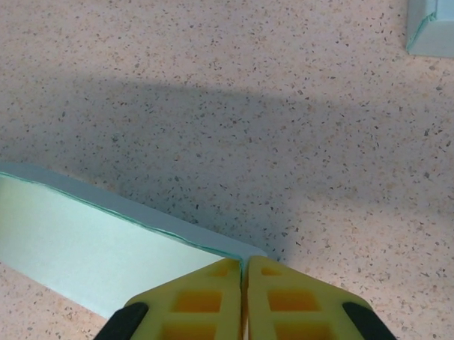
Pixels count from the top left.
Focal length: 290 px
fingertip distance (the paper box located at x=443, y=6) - 0.213 meters
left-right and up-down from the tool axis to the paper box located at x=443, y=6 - right 0.131 meters, up 0.080 meters
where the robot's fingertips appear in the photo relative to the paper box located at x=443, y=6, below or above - below
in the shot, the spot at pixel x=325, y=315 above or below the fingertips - below
